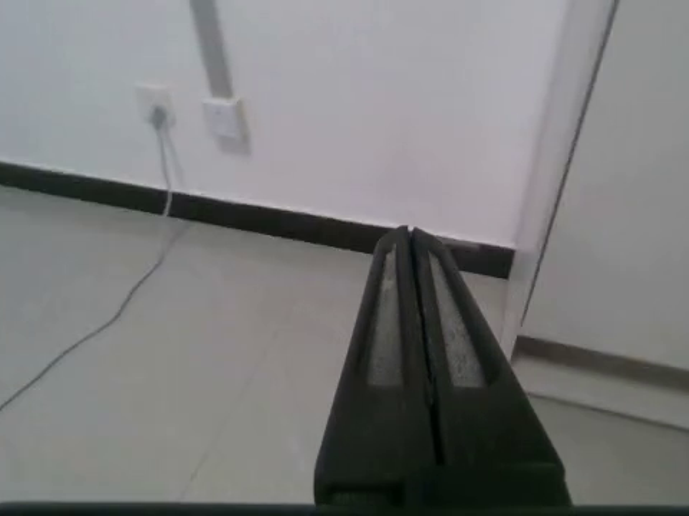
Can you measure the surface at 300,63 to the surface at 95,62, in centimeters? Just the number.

36.8

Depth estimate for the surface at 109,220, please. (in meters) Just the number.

0.953

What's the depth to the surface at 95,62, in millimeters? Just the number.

787

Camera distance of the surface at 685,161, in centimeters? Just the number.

37.3

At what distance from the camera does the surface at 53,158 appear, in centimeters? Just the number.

95.9

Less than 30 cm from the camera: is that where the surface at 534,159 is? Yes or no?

No

